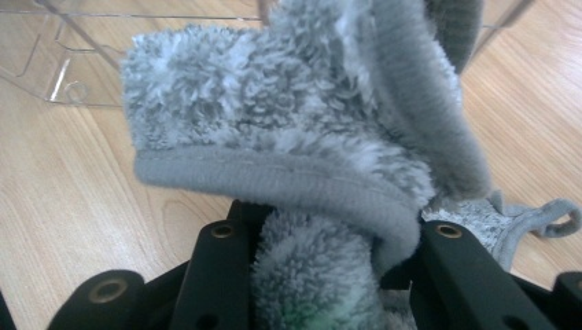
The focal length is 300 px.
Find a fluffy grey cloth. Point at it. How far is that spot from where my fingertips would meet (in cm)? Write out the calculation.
Where the fingertips would meet: at (314, 182), depth: about 11.2 cm
Fluffy grey cloth: at (295, 116), depth: about 6.4 cm
Forward = object depth - fingertip depth = 6.4 - 11.2 = -4.8 cm
Right of the fingertips: about -0.8 cm
Down from the fingertips: about -1.7 cm
Straight-line distance = sqrt(forward^2 + right^2 + down^2) = sqrt((-4.8)^2 + (-0.8)^2 + (-1.7)^2) = 5.2 cm
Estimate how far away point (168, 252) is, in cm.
16.4
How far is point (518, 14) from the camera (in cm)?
19.8
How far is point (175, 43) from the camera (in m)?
0.07
